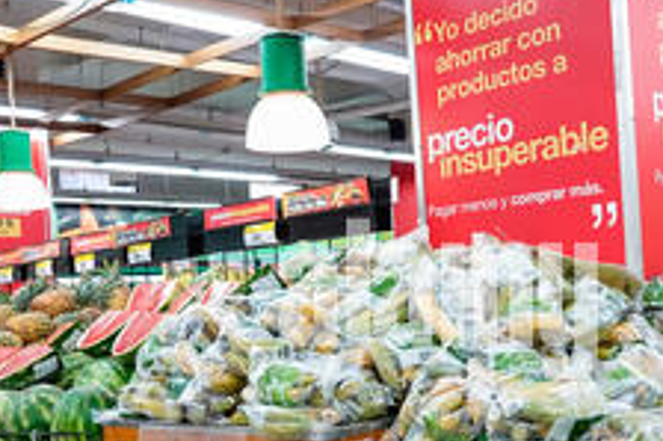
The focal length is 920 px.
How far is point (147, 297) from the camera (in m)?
2.859
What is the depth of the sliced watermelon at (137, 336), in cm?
249.4
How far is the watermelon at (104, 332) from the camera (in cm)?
255.7
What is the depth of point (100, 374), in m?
2.287
